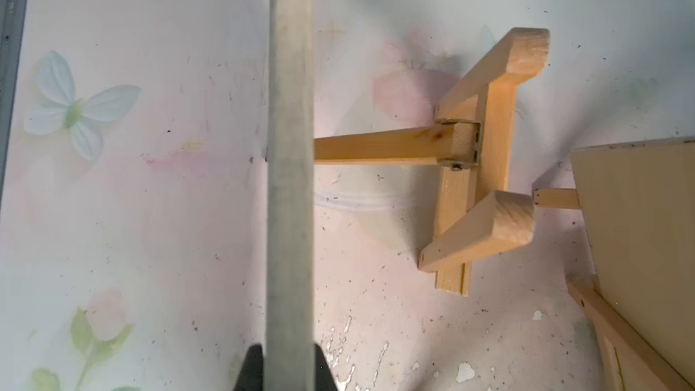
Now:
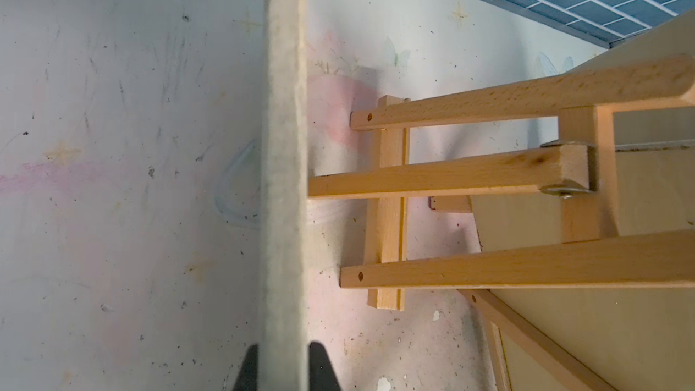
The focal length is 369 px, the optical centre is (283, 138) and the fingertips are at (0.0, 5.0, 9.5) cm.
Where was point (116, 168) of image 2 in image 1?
[226, 156]
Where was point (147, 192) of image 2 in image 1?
[248, 174]
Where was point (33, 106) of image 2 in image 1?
[173, 112]
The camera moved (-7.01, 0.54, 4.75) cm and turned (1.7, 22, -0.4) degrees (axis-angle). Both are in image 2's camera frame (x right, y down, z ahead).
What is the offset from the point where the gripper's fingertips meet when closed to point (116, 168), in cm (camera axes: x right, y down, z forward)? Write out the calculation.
In image 1: (226, 156)
Lens distortion: small
Without the rotation = (226, 156) rotated by (-1.7, -22, 0.4) degrees = (63, 170)
Parallax in x = 63 - 116 = -53 px
Pixels from centre = 63 - 283 = -220 px
Depth = (focal length × move right - pixels from centre × move ahead) / parallax = (369 × (-7.01) - (-220) × 4.75) / (-53) = (-2586.69 - (-1045)) / (-53) = -1541.69 / (-53) = 29.1 cm
Right of the camera ≈ -13.2 cm
Down from the camera ≈ 2.2 cm
Offset = (right, down, depth) - fingertips = (-13.2, 2.2, 29.1) - (0.0, 5.0, 9.5) = (-13.2, -2.8, 19.6) cm
Would closing now pinch that exact spot? no
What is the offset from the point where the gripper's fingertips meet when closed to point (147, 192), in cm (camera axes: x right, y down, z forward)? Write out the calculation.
In image 1: (248, 174)
Lens distortion: small
Without the rotation = (248, 174) rotated by (-1.7, -22, 0.4) degrees = (91, 189)
Parallax in x = 91 - 147 = -56 px
Pixels from centre = 91 - 283 = -192 px
Depth = (focal length × move right - pixels from centre × move ahead) / parallax = (369 × (-7.01) - (-192) × 4.75) / (-56) = (-2586.69 - (-912)) / (-56) = -1674.69 / (-56) = 29.9 cm
Right of the camera ≈ -11.0 cm
Down from the camera ≈ 4.0 cm
Offset = (right, down, depth) - fingertips = (-11.0, 4.0, 29.9) - (0.0, 5.0, 9.5) = (-11.0, -1.0, 20.4) cm
Would closing now pinch that exact spot? no
